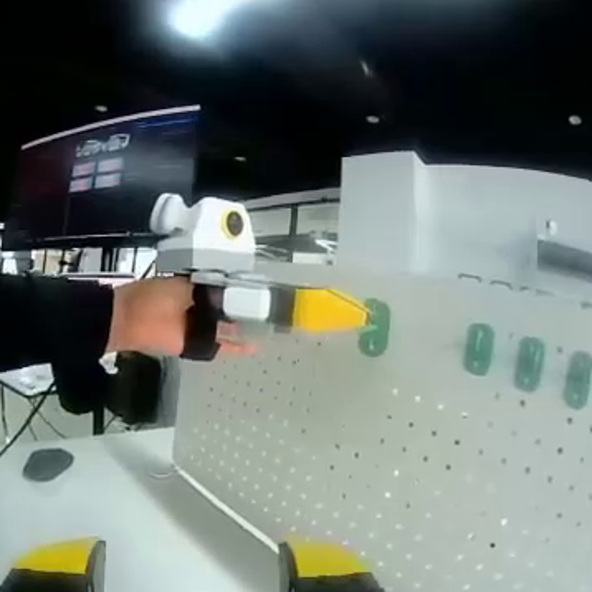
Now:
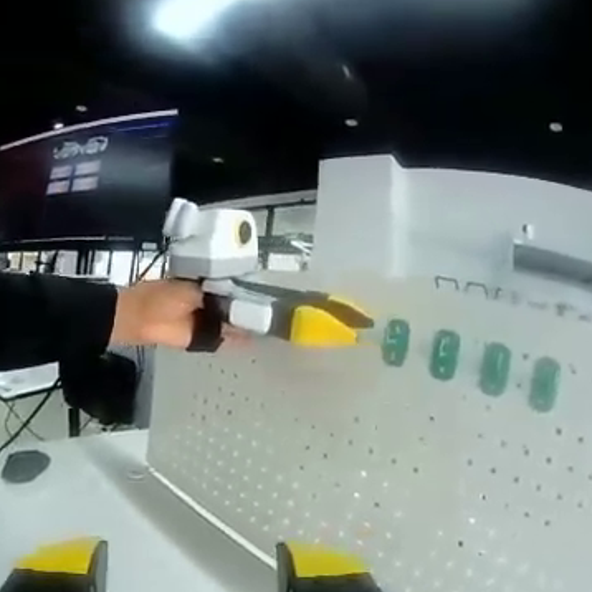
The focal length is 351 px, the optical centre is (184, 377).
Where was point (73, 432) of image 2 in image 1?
[97, 430]
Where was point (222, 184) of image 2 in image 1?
[246, 182]
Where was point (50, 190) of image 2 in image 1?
[72, 189]
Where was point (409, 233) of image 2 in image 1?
[433, 231]
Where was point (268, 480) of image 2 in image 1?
[296, 479]
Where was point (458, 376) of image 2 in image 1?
[484, 372]
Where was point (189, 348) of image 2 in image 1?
moved
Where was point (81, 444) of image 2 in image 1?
[105, 442]
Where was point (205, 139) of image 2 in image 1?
[228, 137]
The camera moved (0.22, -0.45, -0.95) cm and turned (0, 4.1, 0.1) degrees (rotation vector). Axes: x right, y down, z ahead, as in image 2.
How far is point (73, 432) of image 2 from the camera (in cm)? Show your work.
In image 1: (97, 430)
Lens distortion: small
Corrected for the turn = (97, 430) rotated by (0, -4.1, -0.1) degrees = (70, 431)
Disparity in x = 70 − 73 = -3 px, too small to triangulate
Estimated depth ≈ 100.8 cm
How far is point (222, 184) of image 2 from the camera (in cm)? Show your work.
In image 1: (246, 182)
Lens distortion: too large to triangulate
Estimated depth ≈ 368.9 cm
